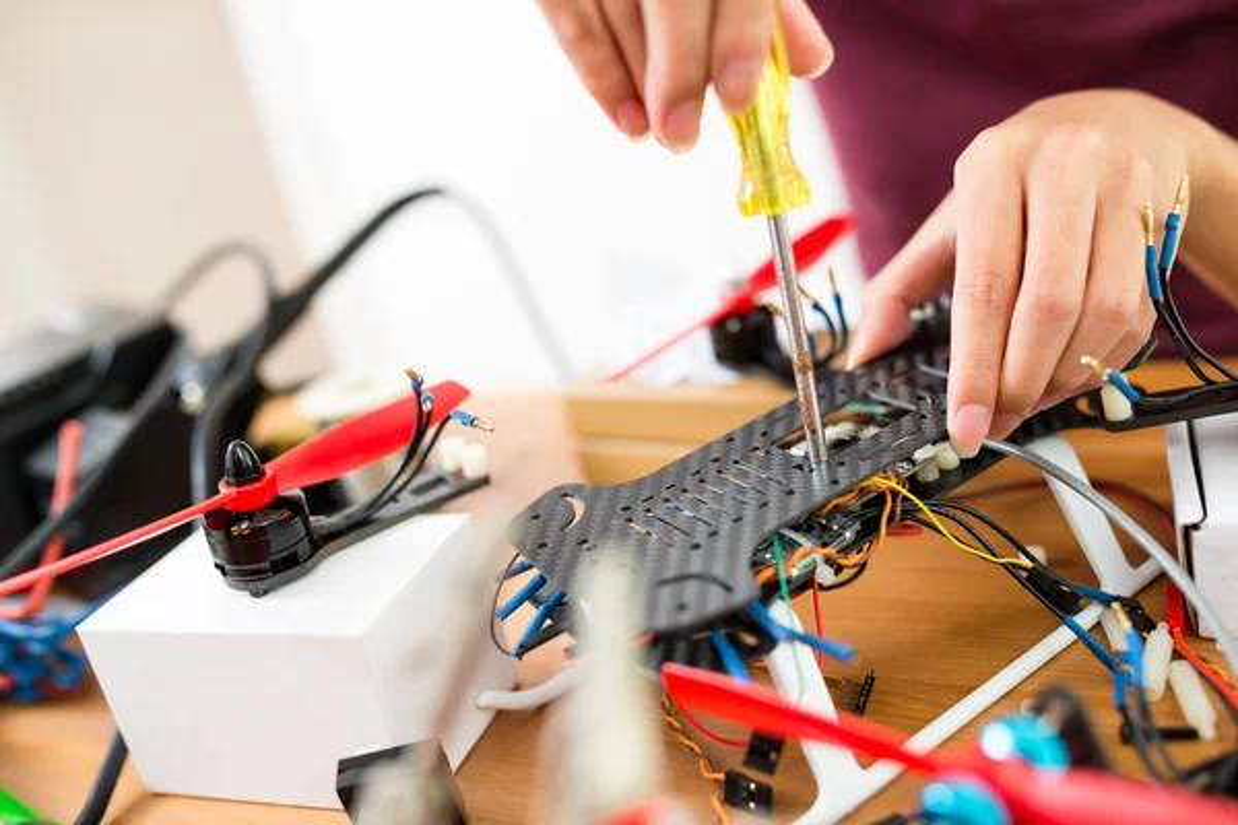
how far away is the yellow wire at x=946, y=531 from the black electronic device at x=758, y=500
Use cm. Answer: 7.9 cm
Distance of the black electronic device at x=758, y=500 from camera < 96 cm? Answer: yes
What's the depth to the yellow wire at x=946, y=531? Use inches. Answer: 22.5 in
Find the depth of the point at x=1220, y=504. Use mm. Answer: 524 mm
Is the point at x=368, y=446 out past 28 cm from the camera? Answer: yes
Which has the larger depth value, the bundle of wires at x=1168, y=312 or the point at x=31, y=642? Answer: the point at x=31, y=642
